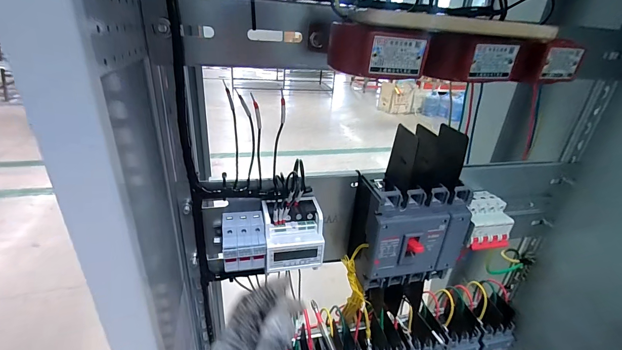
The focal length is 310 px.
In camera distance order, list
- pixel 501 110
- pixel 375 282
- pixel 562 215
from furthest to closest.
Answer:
1. pixel 501 110
2. pixel 562 215
3. pixel 375 282

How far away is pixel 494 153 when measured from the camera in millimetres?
672

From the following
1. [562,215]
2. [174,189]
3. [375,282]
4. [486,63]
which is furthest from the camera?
[562,215]

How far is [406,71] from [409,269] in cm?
30.5

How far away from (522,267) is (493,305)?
101 mm

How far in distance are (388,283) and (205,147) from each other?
1.211 feet

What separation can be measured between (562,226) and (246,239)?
1.955 feet

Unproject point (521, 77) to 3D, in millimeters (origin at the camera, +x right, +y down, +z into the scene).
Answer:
(218, -101, 318)

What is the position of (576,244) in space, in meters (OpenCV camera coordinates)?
(0.496, 0.130, 0.574)

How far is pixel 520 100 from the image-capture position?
2.019 ft

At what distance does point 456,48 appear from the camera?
0.283 meters

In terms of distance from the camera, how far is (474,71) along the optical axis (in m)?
0.278

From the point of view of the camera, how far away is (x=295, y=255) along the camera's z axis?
40.2 cm

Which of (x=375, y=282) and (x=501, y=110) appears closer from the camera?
(x=375, y=282)

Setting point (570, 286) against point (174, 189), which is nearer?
point (174, 189)

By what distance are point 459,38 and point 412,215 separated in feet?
0.724

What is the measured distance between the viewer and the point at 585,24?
52.9 cm

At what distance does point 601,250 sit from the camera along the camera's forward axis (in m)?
0.541

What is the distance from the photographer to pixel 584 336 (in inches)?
22.73

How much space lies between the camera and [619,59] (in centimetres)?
46.6

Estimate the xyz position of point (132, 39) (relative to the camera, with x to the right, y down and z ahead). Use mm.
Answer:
(-180, -137, 310)

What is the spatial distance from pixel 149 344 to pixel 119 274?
0.067 meters
